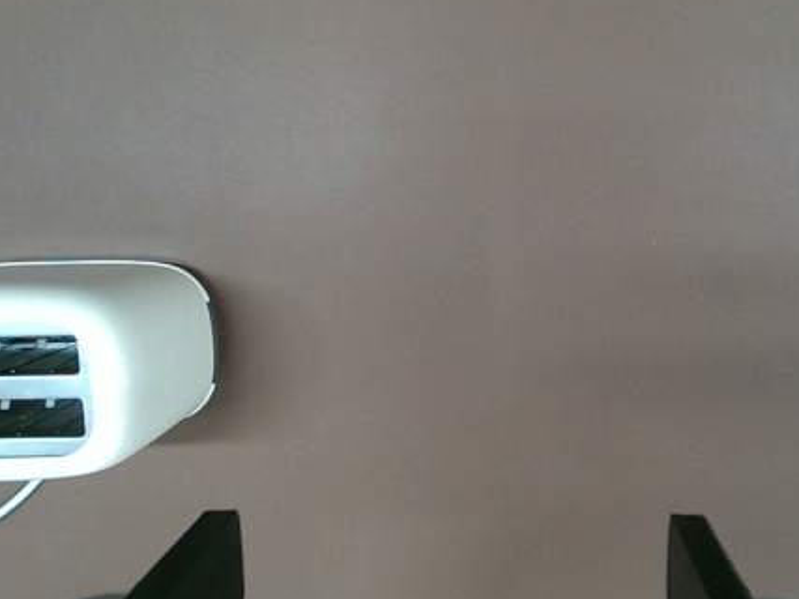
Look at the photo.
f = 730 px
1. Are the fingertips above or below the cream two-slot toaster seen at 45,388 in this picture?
below
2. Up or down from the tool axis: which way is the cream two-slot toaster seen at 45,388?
down
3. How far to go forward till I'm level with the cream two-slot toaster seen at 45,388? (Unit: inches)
12.8
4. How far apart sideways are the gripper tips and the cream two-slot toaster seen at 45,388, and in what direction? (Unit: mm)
left 301
